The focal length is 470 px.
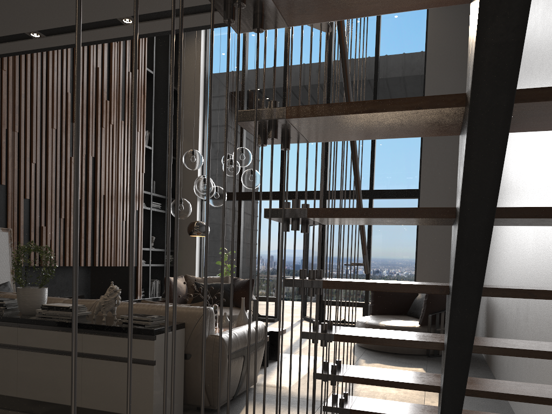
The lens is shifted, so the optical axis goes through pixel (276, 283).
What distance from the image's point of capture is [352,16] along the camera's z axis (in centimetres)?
110

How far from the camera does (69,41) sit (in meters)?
3.27

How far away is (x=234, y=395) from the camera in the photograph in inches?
152

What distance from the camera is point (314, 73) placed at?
8.90 metres

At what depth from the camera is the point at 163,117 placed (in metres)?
9.10

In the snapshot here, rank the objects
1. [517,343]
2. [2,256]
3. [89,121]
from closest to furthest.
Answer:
1. [517,343]
2. [2,256]
3. [89,121]

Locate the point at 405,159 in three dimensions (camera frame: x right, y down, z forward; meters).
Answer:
(2.31, -2.23, 8.43)

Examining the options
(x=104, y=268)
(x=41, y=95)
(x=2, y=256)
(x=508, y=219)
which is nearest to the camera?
(x=508, y=219)

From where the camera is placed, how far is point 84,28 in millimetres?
3095

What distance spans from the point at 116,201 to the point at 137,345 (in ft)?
16.3

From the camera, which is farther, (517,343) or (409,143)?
(409,143)

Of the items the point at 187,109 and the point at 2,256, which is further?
the point at 187,109

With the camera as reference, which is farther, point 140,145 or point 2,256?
point 140,145

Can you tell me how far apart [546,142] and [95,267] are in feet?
21.7

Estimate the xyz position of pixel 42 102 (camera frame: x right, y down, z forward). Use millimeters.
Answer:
(-2980, -2316, 6016)

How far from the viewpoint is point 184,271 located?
31.6ft

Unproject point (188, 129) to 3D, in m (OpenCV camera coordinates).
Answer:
(-1.75, -3.11, 9.48)

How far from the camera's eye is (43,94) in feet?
19.8

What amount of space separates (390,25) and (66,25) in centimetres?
702

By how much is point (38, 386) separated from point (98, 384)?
53 centimetres

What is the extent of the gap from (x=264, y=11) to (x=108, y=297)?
264 centimetres

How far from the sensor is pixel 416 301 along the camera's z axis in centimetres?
688

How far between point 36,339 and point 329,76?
732cm
